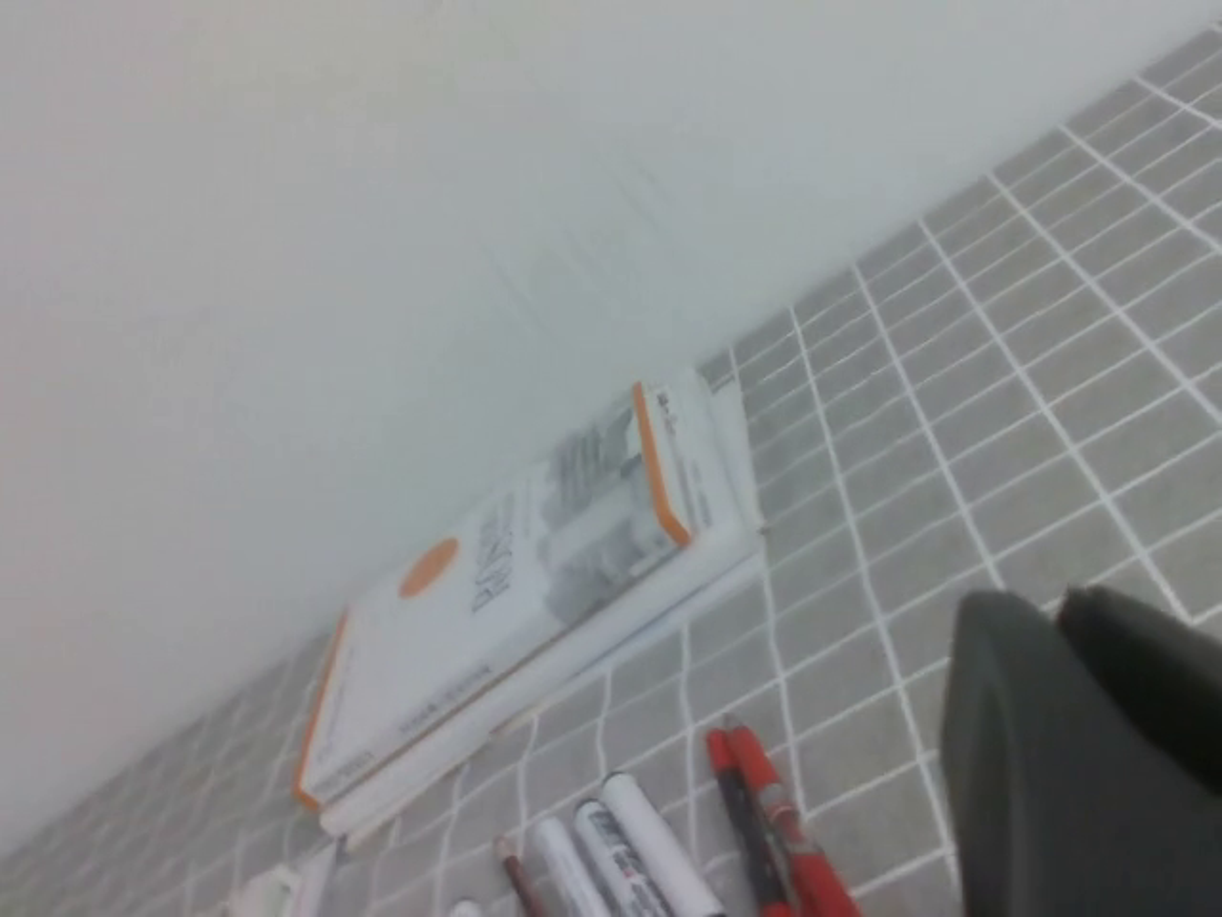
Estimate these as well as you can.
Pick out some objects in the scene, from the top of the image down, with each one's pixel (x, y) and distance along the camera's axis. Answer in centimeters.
1. white book: [552, 553]; 63.0 cm
2. white book: [722, 553]; 55.6 cm
3. white marker: [602, 837]; 45.5 cm
4. white marker: [661, 854]; 42.6 cm
5. red marker: [766, 881]; 38.7 cm
6. white marker: [575, 885]; 44.7 cm
7. red marker: [820, 891]; 36.5 cm

